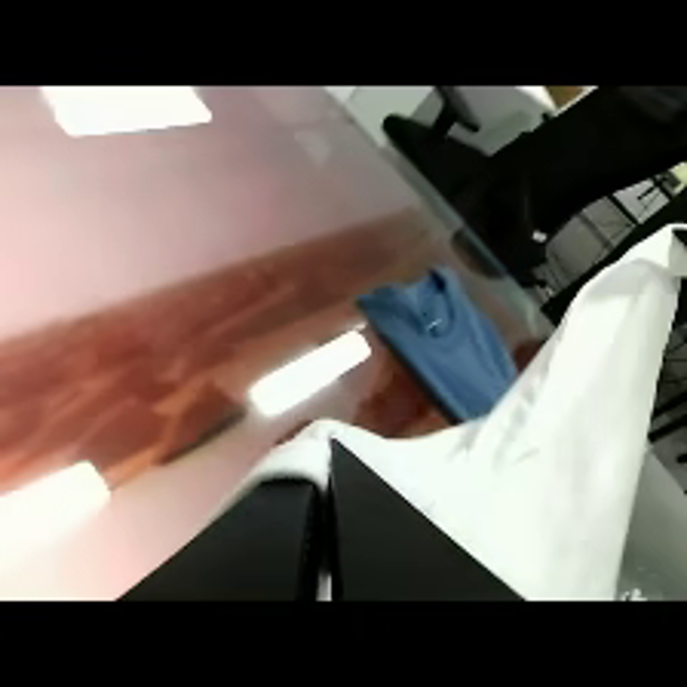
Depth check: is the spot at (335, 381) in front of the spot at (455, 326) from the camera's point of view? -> yes
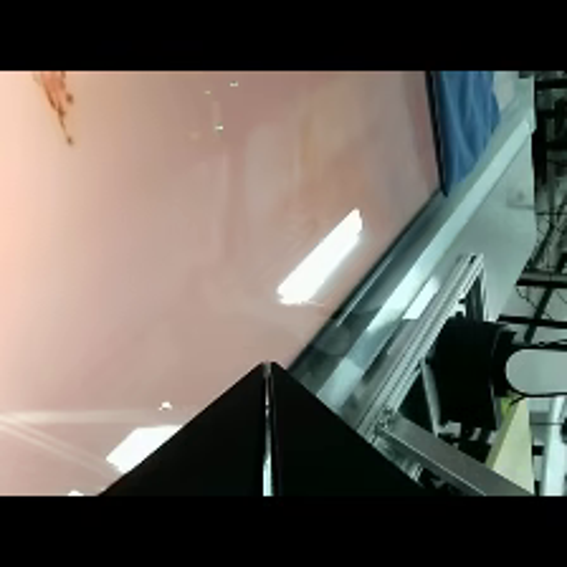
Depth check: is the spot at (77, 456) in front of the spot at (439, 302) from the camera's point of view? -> yes
